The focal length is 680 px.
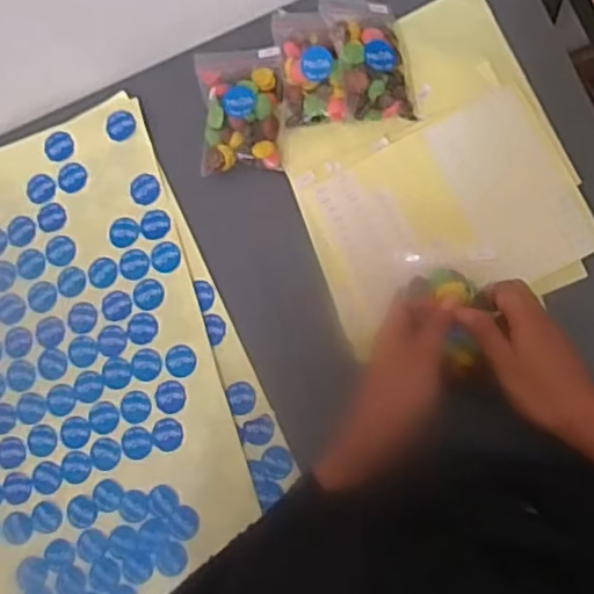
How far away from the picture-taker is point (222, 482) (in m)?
0.57

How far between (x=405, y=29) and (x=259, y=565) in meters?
0.46

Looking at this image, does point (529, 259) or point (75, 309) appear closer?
point (529, 259)

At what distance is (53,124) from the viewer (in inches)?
25.69

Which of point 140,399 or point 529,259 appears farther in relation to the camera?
point 140,399

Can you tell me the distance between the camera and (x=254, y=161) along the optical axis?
0.59 metres

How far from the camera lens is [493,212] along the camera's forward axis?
1.798 ft

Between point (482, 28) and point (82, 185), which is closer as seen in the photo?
point (482, 28)

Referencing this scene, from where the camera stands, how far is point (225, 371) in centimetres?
58.6

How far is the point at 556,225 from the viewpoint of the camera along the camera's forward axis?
537 mm

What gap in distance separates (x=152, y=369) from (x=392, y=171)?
0.875 feet

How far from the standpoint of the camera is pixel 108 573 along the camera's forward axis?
58.2 centimetres

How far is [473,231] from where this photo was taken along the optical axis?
1.809 ft

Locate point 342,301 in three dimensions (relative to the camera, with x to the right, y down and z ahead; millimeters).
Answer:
(40, 3, 576)

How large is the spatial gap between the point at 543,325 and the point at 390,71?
0.815 feet

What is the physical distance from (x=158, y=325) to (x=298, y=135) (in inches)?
8.07

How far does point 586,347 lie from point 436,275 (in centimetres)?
14.6

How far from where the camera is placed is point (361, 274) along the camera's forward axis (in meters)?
0.57

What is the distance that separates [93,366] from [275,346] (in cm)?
15.8

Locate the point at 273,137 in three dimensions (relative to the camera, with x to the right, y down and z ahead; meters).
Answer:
(-0.020, -0.139, 0.594)

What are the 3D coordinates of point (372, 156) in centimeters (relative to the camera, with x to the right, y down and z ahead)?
(6.5, -12.0, 57.3)
